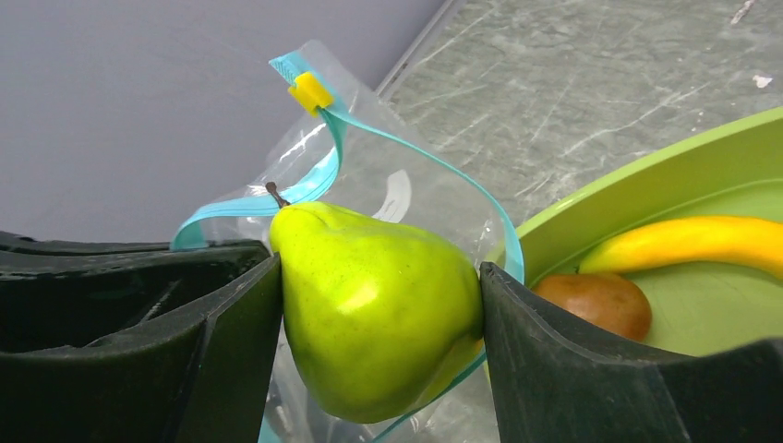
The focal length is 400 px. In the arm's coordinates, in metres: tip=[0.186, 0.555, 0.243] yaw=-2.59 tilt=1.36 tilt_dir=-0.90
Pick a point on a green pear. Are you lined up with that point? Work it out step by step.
Green pear: at (374, 309)
Where the gripper would land if it went straight down: (383, 269)
Gap right in the picture ≈ 0.014 m (measured in the arm's xy plane; from this camera angle, the point appears left of the landing spot)
Gap up in the picture ≈ -0.023 m
Picture right, in the arm's axes = (cos(yaw), sin(yaw)) = (cos(-2.59), sin(-2.59)) = (-0.852, -0.524)
Picture up, in the arm's axes = (-sin(yaw), cos(yaw)) = (0.524, -0.852)
Move = gap right × picture right + gap up × picture up = 0.014 × (-0.852, -0.524) + (-0.023) × (0.524, -0.852) = (-0.024, 0.012) m
Goal = tip + move = (0.186, 0.555) + (-0.024, 0.012) = (0.162, 0.567) m
Length of the move = √((-0.024)² + 0.012²) = 0.027 m
Lined up (within 0.02 m)? 0.027 ≥ 0.02, so no
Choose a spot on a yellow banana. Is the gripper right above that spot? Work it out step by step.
Yellow banana: at (703, 242)
Where the gripper would land if it went straight down: (383, 269)
Gap right in the picture ≈ 0.138 m
Gap up in the picture ≈ 0.057 m
Picture right, in the arm's axes = (cos(yaw), sin(yaw)) = (cos(-2.59), sin(-2.59)) = (-0.852, -0.524)
Picture up, in the arm's axes = (-sin(yaw), cos(yaw)) = (0.524, -0.852)
Move = gap right × picture right + gap up × picture up = 0.138 × (-0.852, -0.524) + 0.057 × (0.524, -0.852) = (-0.088, -0.121) m
Goal = tip + move = (0.186, 0.555) + (-0.088, -0.121) = (0.098, 0.434) m
Length of the move = √((-0.088)² + (-0.121)²) = 0.150 m
Lined up (within 0.02 m)? 0.150 ≥ 0.02, so no
